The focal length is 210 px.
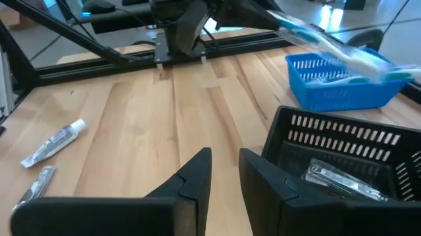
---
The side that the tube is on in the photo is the left.
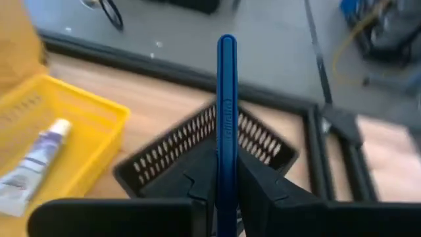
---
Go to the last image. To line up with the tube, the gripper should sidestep left.
